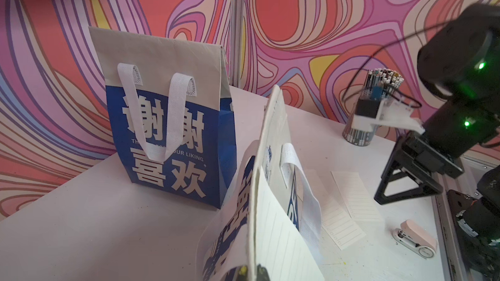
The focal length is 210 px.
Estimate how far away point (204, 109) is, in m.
0.304
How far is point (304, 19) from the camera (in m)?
0.662
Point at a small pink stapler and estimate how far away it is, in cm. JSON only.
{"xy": [410, 235], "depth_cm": 39.0}
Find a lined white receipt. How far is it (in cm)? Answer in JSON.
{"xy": [283, 253], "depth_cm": 12.5}
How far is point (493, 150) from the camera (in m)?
0.600
